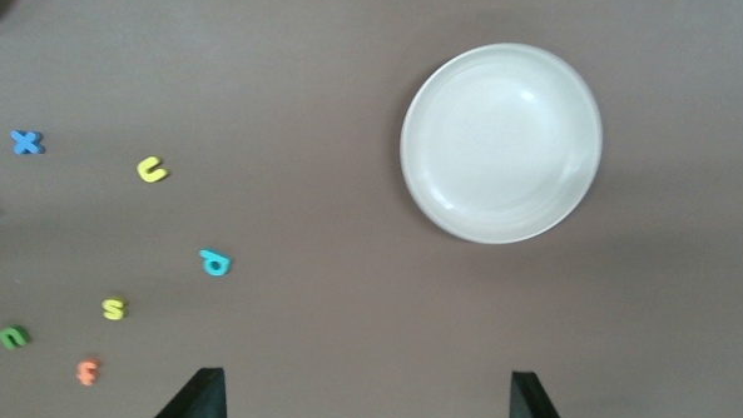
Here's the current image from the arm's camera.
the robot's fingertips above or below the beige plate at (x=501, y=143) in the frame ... below
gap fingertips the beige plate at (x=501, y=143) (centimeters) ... 37.4
